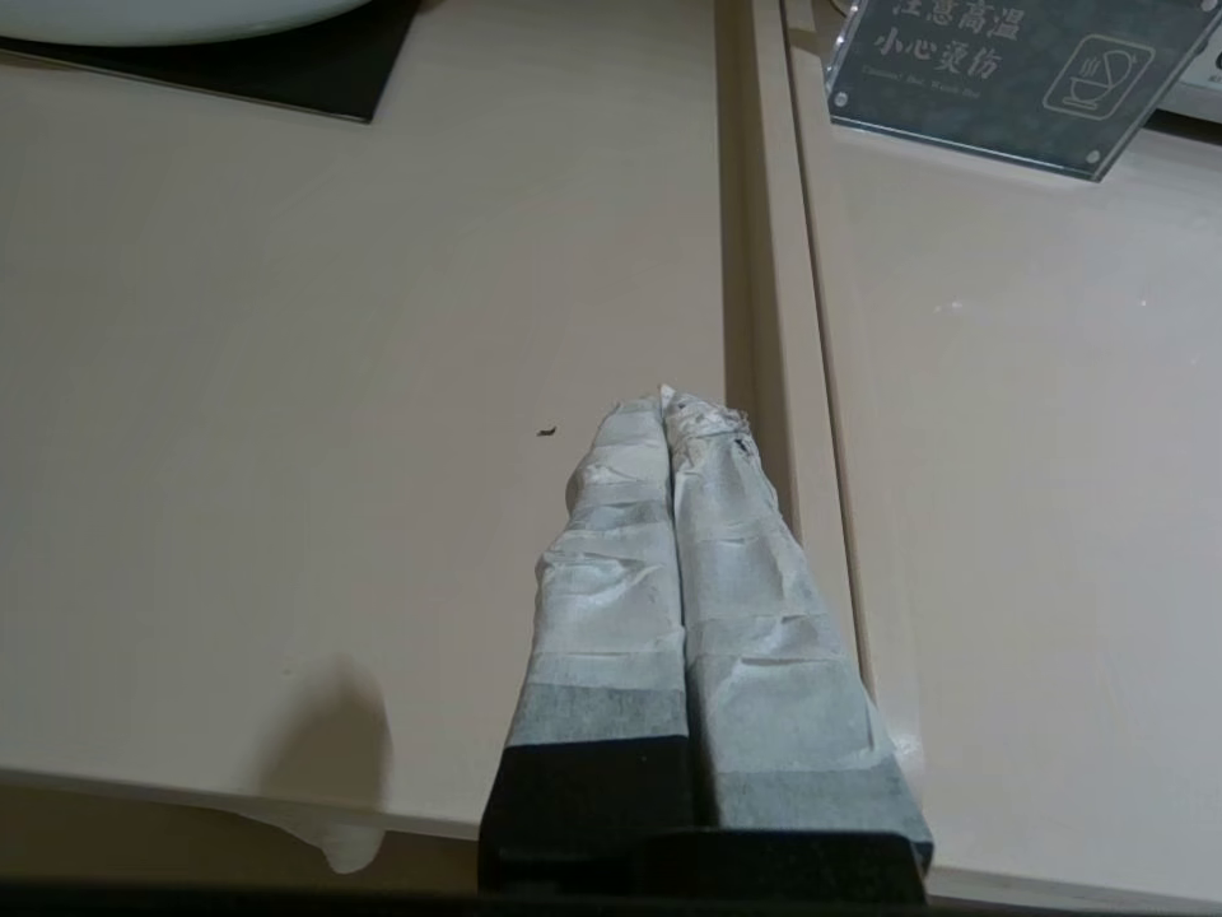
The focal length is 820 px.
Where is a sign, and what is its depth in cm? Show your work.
Position in the image: (1029, 80)
Opposite edges: (828, 90), (1167, 90)
Apparent span = 1167 − 828 = 339 px
Physical span ≈ 15.2 cm
Distance from the camera = focal length × physical span / apparent span = 820 × 15.2 / 339 = 36.8 cm
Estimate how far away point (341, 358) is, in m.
0.282
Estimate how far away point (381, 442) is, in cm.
26.6
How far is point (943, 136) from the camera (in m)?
0.396
